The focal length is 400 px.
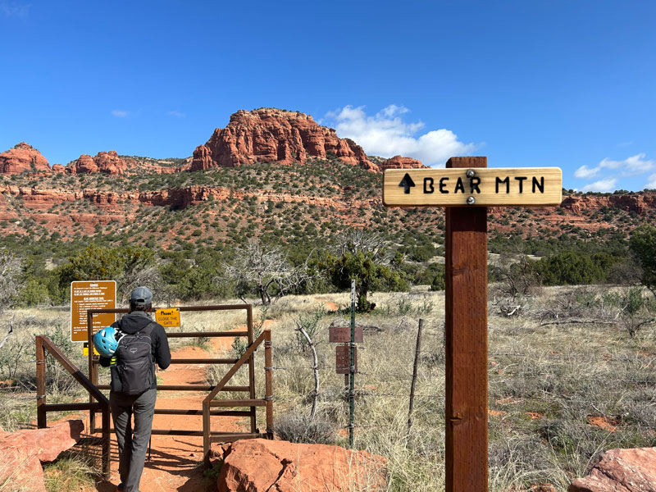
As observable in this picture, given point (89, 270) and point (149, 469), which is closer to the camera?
point (149, 469)

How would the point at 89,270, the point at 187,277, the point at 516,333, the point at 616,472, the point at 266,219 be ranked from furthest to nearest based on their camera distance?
the point at 266,219 → the point at 187,277 → the point at 89,270 → the point at 516,333 → the point at 616,472

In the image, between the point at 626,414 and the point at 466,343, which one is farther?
the point at 626,414

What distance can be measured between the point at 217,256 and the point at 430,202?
32866 millimetres

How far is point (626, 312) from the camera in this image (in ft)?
37.3

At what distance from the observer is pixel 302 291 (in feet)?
75.5

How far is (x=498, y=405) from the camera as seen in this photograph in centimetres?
566

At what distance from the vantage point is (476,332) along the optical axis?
6.59 ft

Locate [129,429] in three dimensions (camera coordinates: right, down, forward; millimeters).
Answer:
(-1878, 1738, 3822)

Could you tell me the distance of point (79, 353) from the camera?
8789 mm

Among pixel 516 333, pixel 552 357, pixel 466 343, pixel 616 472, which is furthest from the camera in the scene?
pixel 516 333

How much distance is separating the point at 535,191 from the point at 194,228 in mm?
47092

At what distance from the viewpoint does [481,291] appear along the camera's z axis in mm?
1987

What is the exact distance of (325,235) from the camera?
4562 centimetres

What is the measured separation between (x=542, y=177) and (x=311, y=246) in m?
35.5

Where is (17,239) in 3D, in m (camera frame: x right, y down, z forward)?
(-35.37, -0.70, 45.94)

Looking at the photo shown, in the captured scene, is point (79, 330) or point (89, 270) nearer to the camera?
point (79, 330)

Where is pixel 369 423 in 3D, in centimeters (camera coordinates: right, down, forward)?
(52, 223, 505)

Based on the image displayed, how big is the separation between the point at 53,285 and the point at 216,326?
44.7 ft

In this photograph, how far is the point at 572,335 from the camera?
9.54m

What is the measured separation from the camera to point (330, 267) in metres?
16.8

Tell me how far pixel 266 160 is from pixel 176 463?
78179 mm

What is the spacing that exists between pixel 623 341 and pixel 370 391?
6.49 meters
